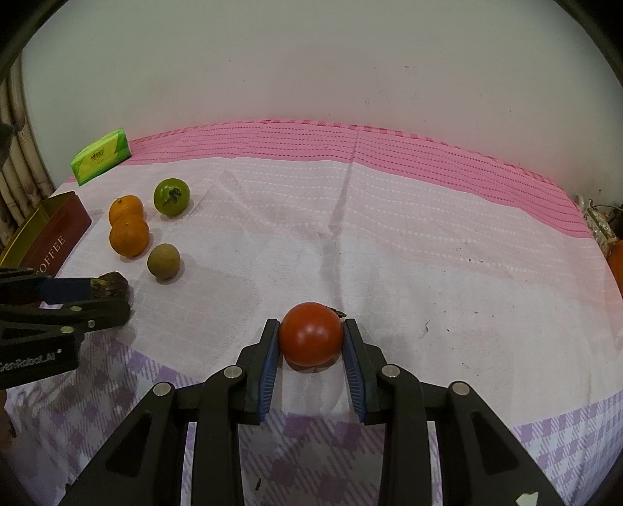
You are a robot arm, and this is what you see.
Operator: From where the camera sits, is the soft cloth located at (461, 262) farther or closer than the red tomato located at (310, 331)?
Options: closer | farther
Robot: farther
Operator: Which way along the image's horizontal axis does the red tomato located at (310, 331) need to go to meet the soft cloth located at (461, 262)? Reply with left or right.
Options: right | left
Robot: right
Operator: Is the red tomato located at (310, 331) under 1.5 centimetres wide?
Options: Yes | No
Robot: No
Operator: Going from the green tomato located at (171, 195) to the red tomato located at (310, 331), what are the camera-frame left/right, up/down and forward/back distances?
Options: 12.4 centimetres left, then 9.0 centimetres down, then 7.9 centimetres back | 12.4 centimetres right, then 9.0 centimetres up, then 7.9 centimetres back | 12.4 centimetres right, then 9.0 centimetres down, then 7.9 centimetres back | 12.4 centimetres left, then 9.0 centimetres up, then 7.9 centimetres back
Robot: 12.4 centimetres right, then 9.0 centimetres down, then 7.9 centimetres back
